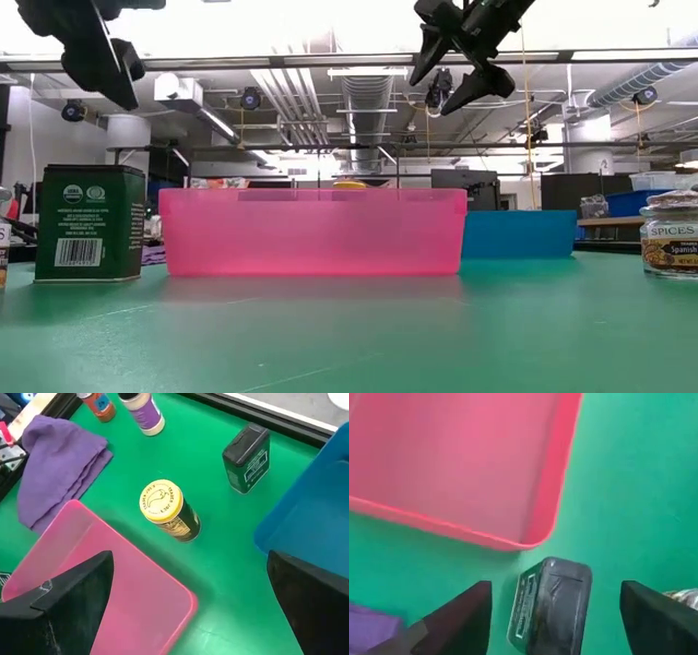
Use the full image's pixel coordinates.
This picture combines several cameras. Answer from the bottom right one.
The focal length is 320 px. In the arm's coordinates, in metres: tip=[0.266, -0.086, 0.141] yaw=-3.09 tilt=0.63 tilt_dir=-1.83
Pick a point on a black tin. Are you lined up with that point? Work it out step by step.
Black tin: pixel (549, 610)
Spot straight below the gripper: (501, 607)
Offset right in the picture ≈ 0.017 m
Offset up in the picture ≈ -0.004 m
Picture right, in the arm's axes = (cos(yaw), sin(yaw)) = (cos(-3.09), sin(-3.09)) = (-0.999, -0.052)
Picture up, in the arm's axes = (-sin(yaw), cos(yaw)) = (0.052, -0.999)
Move = offset right * picture right + offset up * picture up = 0.017 * (-0.999, -0.052) + (-0.004) * (0.052, -0.999) = (-0.017, 0.003) m
New position = tip + move = (0.266, -0.086) + (-0.017, 0.003) = (0.249, -0.083) m
Length of the move = sqrt((-0.017)^2 + 0.003^2) = 0.017 m
Lined up (within 0.02 m)? 0.017 < 0.02, so yes
